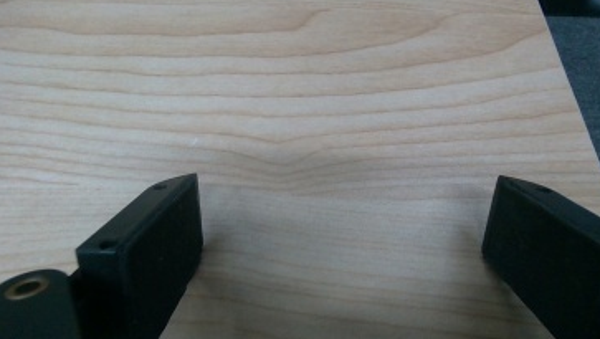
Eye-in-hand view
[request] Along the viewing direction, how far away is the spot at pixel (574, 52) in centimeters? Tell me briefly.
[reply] Approximately 100.8 centimeters.
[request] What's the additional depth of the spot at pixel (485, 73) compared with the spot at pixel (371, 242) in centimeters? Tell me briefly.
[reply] About 2.9 centimeters further away.
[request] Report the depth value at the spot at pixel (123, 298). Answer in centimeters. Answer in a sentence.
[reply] The spot at pixel (123, 298) sits about 6.1 centimeters away.
